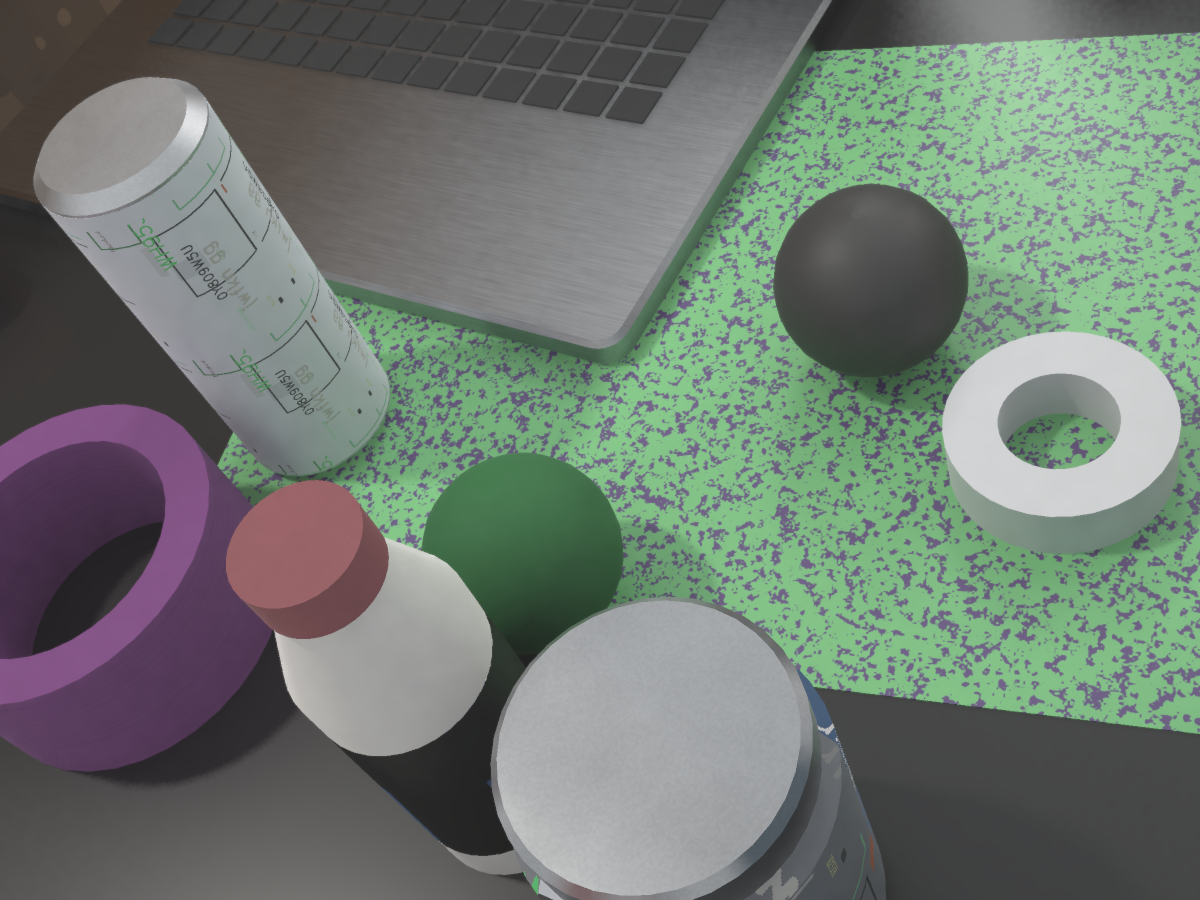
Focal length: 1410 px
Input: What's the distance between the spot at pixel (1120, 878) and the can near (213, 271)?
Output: 28.4 cm
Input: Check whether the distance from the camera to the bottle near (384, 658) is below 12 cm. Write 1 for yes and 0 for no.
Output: 0
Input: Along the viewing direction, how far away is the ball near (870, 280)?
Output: 39.0 cm
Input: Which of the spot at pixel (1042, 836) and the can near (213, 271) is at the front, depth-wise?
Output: The spot at pixel (1042, 836)
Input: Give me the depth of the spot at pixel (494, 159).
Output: 52.4 cm
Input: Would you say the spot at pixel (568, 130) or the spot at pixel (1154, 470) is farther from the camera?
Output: The spot at pixel (568, 130)
